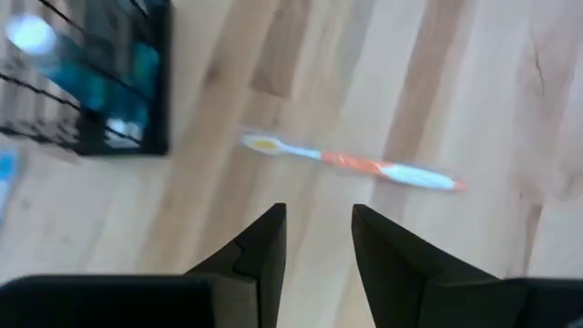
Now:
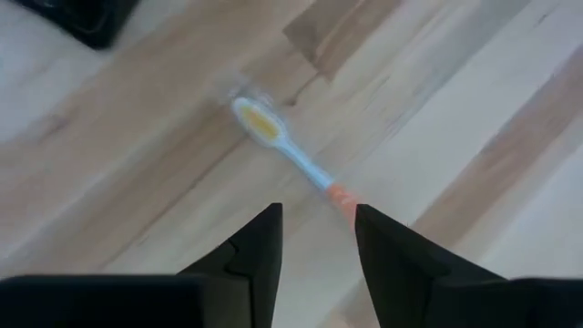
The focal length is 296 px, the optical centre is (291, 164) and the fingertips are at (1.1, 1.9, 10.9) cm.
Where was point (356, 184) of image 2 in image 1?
[336, 146]
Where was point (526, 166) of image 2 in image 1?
[439, 73]
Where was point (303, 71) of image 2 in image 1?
[272, 102]
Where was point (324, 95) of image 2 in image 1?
[292, 107]
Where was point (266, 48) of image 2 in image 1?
[245, 102]
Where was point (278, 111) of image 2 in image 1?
[270, 131]
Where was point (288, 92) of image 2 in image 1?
[269, 118]
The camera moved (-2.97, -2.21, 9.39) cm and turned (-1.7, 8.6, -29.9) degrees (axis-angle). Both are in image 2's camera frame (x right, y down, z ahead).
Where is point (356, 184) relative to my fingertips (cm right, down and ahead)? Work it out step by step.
Match in image 1: (336, 146)
Lens distortion: small
Without the rotation = (336, 146) rotated by (1.7, -8.6, 29.9) degrees = (298, 151)
Shift in x = 298 - 356 = -58 px
Pixels from centre = 298 - 291 = 7 px
Depth = (focal length * move right - pixels from centre * move ahead) / shift = (296 * (-2.97) - 7 * 9.39) / (-58) = (-879.12 - 65.73) / (-58) = -944.85 / (-58) = 16.3 cm
Right of the camera = (x - centre x) * depth / focal length = (356 - 291) * 16.3 / 296 = 3.6 cm
Down from the camera = (y - centre y) * depth / focal length = (184 - 164) * 16.3 / 296 = 1.1 cm
Offset = (right, down, depth) - fingertips = (3.6, 1.1, 16.3) - (1.1, 1.9, 10.9) = (2.5, -0.8, 5.4) cm
If I closed now, would that point be between the fingertips? no
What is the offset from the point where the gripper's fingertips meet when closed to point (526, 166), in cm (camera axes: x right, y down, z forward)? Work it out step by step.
Match in image 1: (439, 73)
Lens distortion: small
Without the rotation = (439, 73) rotated by (1.7, -8.6, 29.9) degrees = (415, 140)
Shift in x = 415 - 526 = -111 px
Pixels from centre = 415 - 291 = 124 px
Depth = (focal length * move right - pixels from centre * move ahead) / shift = (296 * (-2.97) - 124 * 9.39) / (-111) = (-879.12 - 1164.36) / (-111) = -2043.48 / (-111) = 18.4 cm
Right of the camera ≈ 14.8 cm
Down from the camera ≈ 0.1 cm
Offset = (right, down, depth) - fingertips = (14.8, 0.1, 18.4) - (1.1, 1.9, 10.9) = (13.7, -1.8, 7.5) cm
If I closed now, would that point be between the fingertips? no
